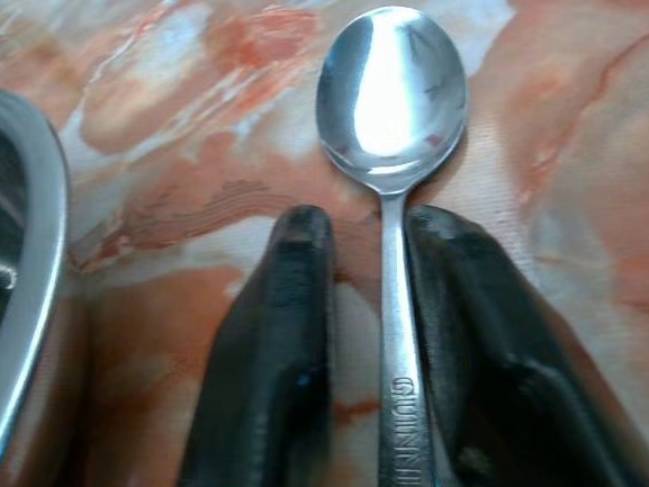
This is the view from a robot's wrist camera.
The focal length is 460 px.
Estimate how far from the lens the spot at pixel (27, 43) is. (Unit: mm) 244 mm
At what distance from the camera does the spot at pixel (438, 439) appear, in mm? 78 mm
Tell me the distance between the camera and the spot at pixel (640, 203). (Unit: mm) 94 mm
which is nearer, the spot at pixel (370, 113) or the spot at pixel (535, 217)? the spot at pixel (535, 217)
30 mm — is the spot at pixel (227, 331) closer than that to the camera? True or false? false
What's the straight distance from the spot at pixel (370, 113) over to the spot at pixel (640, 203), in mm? 65 mm
